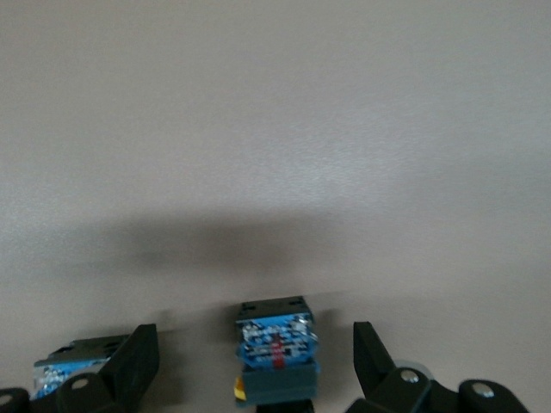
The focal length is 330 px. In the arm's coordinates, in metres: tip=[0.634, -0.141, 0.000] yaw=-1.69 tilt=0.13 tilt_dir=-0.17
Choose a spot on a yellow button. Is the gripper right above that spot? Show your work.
Yellow button: at (240, 390)
Going straight down, the gripper lands at: (255, 329)
Gap right in the picture ≈ -0.006 m
Gap up in the picture ≈ -0.022 m
Picture right, in the arm's axes = (cos(yaw), sin(yaw)) = (cos(-1.69), sin(-1.69)) = (-0.119, -0.993)
Picture up, in the arm's axes = (-sin(yaw), cos(yaw)) = (0.993, -0.119)
Move = gap right × picture right + gap up × picture up = -0.006 × (-0.119, -0.993) + (-0.022) × (0.993, -0.119) = (-0.021, 0.009) m
Target = tip + move = (0.634, -0.141) + (-0.021, 0.009) = (0.613, -0.132) m
Length of the move = √((-0.021)² + 0.009²) = 0.023 m
Lined up (within 0.02 m)? 0.023 ≥ 0.02, so no
